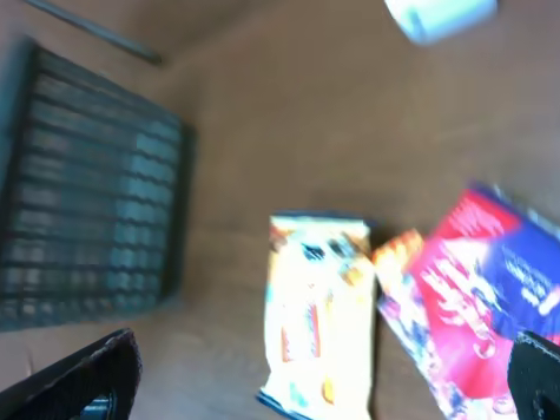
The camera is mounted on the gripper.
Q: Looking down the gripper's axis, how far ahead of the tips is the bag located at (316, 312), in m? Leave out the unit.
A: 0.229
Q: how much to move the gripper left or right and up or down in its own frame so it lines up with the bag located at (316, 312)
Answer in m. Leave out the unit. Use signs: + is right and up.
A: (-0.007, -0.175)
